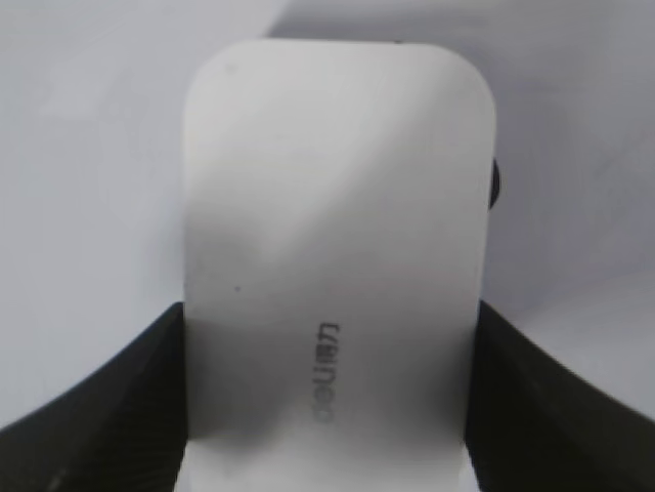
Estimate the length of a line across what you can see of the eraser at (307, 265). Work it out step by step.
Real size ~ 6.0 cm
Edge pixels: (185, 265), (482, 265)
Size in the image = 482 - 185 = 297 px
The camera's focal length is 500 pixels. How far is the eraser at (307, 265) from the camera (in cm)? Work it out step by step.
Depth = focal length * real size / size in the image = 500 * 6.0 / 297 = 10.1 cm
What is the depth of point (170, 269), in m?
0.157
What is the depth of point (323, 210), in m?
0.099
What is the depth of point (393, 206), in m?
0.098
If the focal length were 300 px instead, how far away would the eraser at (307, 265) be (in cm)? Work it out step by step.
Depth = focal length * real size / size in the image = 300 * 6.0 / 297 = 6.1 cm
